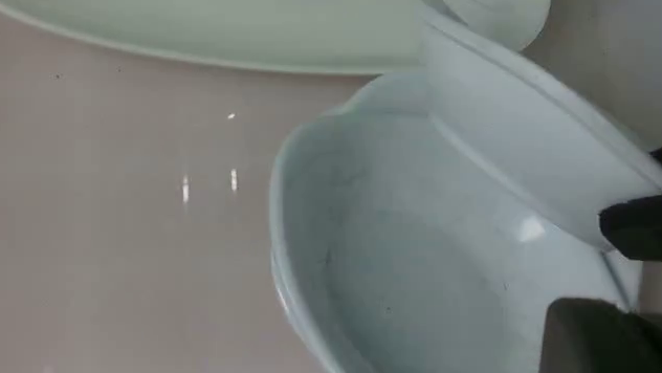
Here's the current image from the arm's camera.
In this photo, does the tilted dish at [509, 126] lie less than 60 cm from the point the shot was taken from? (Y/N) Y.
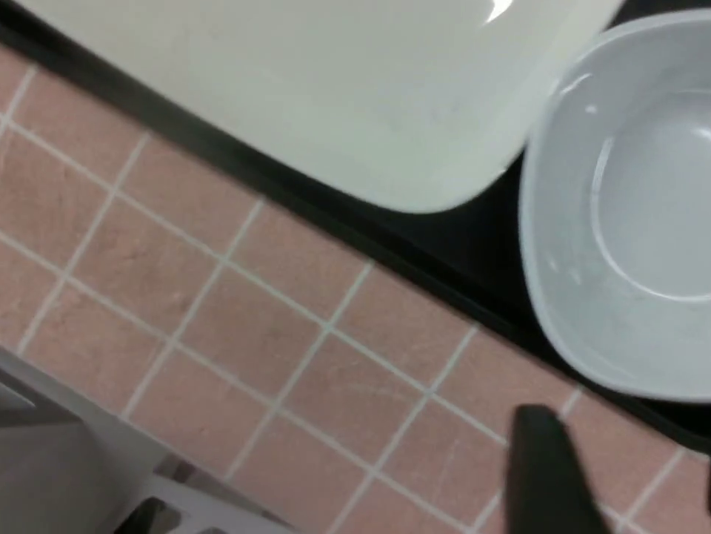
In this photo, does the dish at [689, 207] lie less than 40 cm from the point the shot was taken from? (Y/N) Y.
